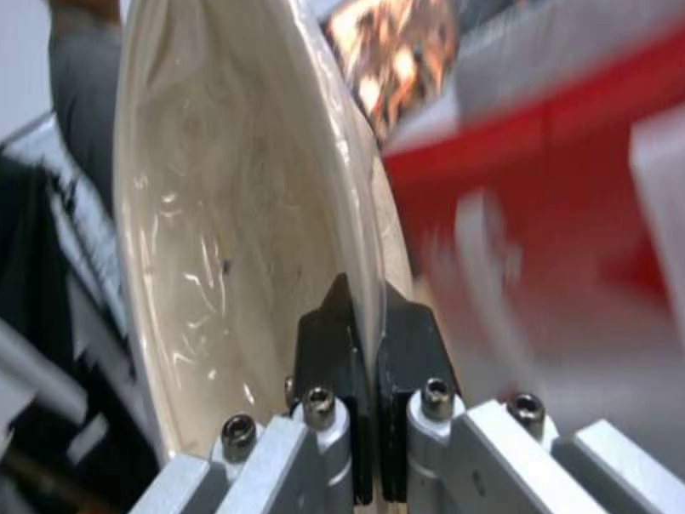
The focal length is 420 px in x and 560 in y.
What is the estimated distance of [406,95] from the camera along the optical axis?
138.9 centimetres

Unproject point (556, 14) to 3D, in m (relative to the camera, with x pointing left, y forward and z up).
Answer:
(-0.210, 0.417, 0.178)

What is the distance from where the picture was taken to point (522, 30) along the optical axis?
0.440 m

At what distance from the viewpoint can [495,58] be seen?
0.460 metres

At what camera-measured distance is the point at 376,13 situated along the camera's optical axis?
1.342 metres

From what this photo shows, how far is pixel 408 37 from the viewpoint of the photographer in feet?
4.489

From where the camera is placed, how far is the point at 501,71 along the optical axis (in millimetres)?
459

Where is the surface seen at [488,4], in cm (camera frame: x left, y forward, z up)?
(-48.5, 141.4, 63.3)

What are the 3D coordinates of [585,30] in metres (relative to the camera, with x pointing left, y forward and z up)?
(-0.230, 0.405, 0.162)

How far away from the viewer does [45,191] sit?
86.2 centimetres

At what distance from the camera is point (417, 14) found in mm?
1366

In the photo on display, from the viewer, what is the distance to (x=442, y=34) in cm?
139.3
